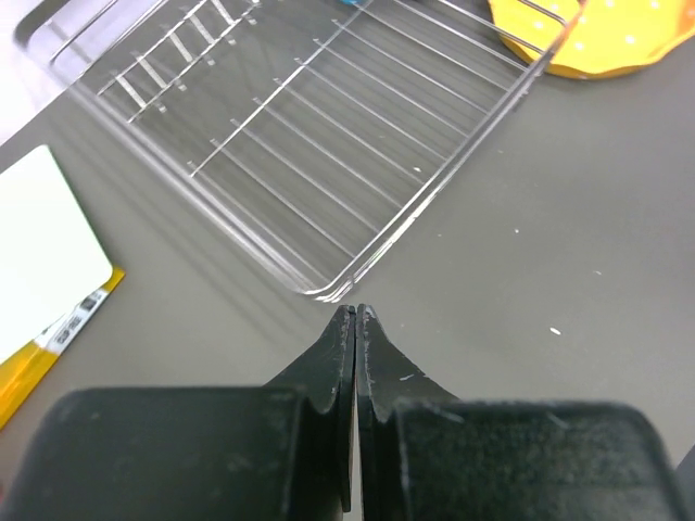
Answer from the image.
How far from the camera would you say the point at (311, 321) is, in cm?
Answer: The camera's distance to the point at (311, 321) comes out to 37.1 cm.
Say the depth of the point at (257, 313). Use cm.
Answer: The camera's distance to the point at (257, 313) comes out to 38.2 cm.
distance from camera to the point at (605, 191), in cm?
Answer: Measured from the camera, the point at (605, 191) is 36.5 cm away.
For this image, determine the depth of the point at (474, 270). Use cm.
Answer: The point at (474, 270) sits 36.2 cm from the camera.
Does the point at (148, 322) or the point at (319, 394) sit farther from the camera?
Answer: Of the point at (148, 322) and the point at (319, 394), the camera is farther from the point at (148, 322).
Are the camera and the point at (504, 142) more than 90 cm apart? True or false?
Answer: false
